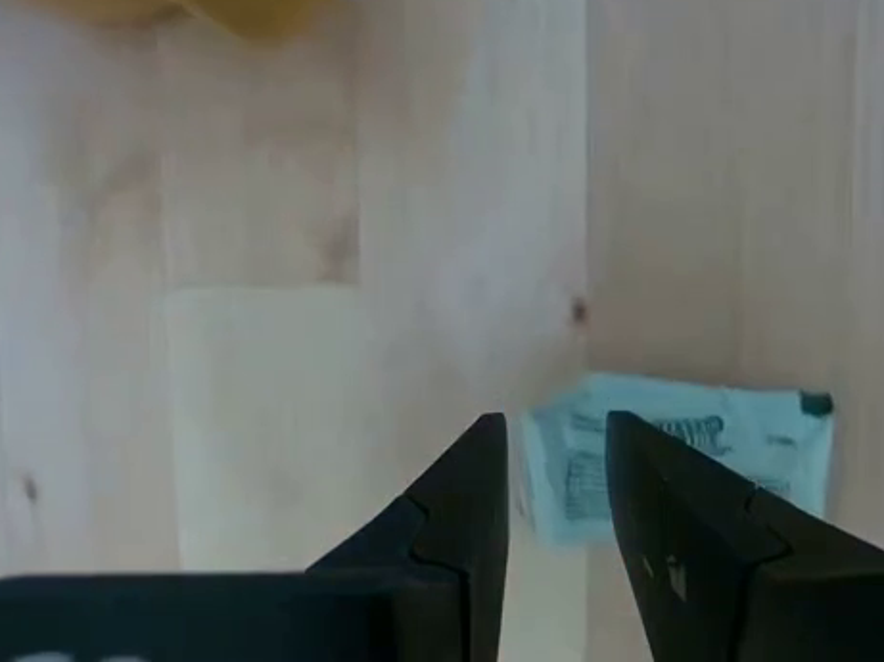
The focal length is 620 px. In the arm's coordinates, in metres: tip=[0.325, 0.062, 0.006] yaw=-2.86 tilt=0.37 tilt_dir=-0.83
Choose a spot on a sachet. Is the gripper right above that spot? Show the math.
Sachet: at (762, 436)
Spot straight below the gripper: (557, 417)
Offset right in the picture ~ 0.038 m
Offset up in the picture ~ -0.003 m
Picture right, in the arm's axes = (cos(yaw), sin(yaw)) = (cos(-2.86), sin(-2.86)) = (-0.961, -0.278)
Picture up, in the arm's axes = (-sin(yaw), cos(yaw)) = (0.278, -0.961)
Move = offset right * picture right + offset up * picture up = 0.038 * (-0.961, -0.278) + (-0.003) * (0.278, -0.961) = (-0.037, -0.008) m
Goal = tip + move = (0.325, 0.062) + (-0.037, -0.008) = (0.288, 0.054) m
Distance to move = sqrt((-0.037)**2 + (-0.008)**2) = 0.038 m
Lined up (within 0.02 m)? 0.038 >= 0.02, so no
